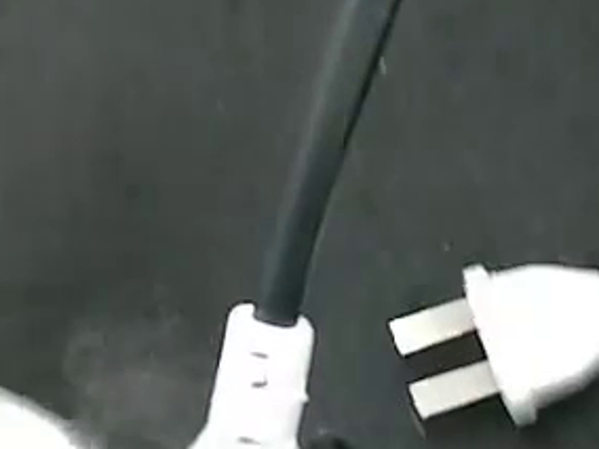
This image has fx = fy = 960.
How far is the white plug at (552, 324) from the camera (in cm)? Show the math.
Actual size ~ 2.3 cm
Edge pixels: (519, 268), (587, 382)
Size in the image = sqrt((587 - 519)**2 + (382 - 268)**2) = 133 px
Depth = focal length * actual size / size in the image = 960 * 2.3 / 133 = 16.6 cm
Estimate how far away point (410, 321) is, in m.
0.17
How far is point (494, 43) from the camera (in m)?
0.19
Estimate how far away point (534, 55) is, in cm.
18.4
